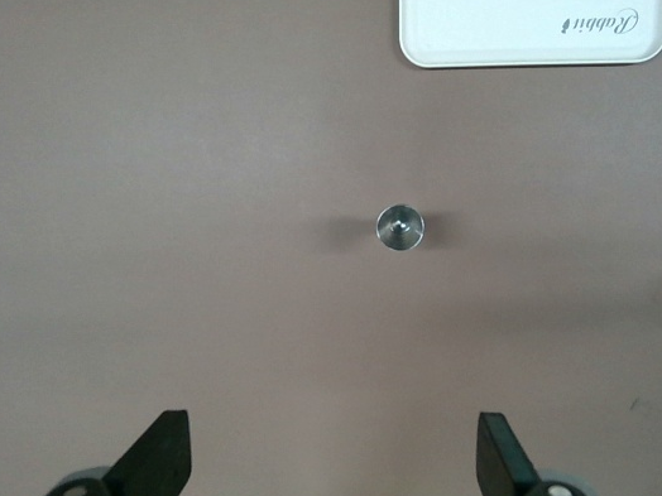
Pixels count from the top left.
Let me know the depth of the surface at (367, 231). Roughly is fine.
Somewhere near 0.61 m.
From this vantage point, how far off is the surface at (243, 400)? Roughly is fine.
Estimated at 0.66 m.
How far is the surface at (382, 473) away from the surface at (326, 20)? Roughly is fine.
The distance is about 0.58 m.
